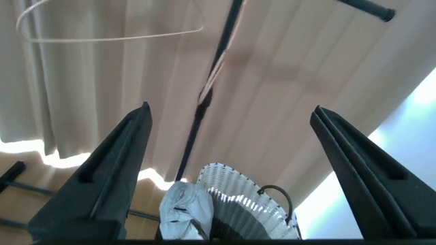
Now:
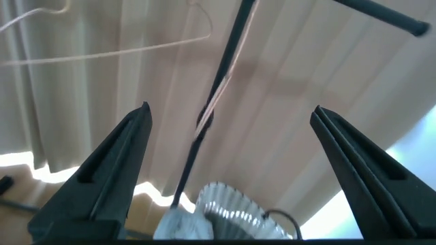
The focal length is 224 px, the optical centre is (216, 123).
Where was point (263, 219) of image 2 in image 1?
[259, 195]
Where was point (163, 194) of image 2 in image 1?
[165, 180]
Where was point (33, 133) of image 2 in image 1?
[43, 121]
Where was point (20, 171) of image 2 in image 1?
[31, 157]
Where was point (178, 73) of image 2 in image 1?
[179, 61]
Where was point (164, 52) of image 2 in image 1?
[166, 42]
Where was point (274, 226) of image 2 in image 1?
[268, 201]
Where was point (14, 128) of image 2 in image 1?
[26, 115]
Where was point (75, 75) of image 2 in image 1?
[84, 64]
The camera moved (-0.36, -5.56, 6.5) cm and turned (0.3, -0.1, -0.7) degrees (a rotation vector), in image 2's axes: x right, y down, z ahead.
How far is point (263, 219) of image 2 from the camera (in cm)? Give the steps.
In image 1: (259, 195)
Lens distortion: small
Without the rotation = (259, 195) rotated by (-0.3, 0.1, 0.7) degrees = (259, 197)
Parallax in y = 197 - 219 = -22 px
Pixels from centre = 197 - 123 = 74 px
Depth = (focal length * move down - pixels from centre * move ahead) / parallax = (224 * (-5.56) - 74 * 6.5) / (-22) = (-1245.44 - 481) / (-22) = -1726.44 / (-22) = 78.5 cm
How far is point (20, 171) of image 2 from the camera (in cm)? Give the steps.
In image 1: (31, 157)
Lens distortion: small
Without the rotation = (31, 157) rotated by (-0.3, 0.1, 0.7) degrees = (31, 156)
Parallax in y = 156 - 171 = -15 px
Pixels from centre = 156 - 123 = 33 px
Depth = (focal length * move down - pixels from centre * move ahead) / parallax = (224 * (-5.56) - 33 * 6.5) / (-15) = (-1245.44 - 214.5) / (-15) = -1459.94 / (-15) = 97.3 cm
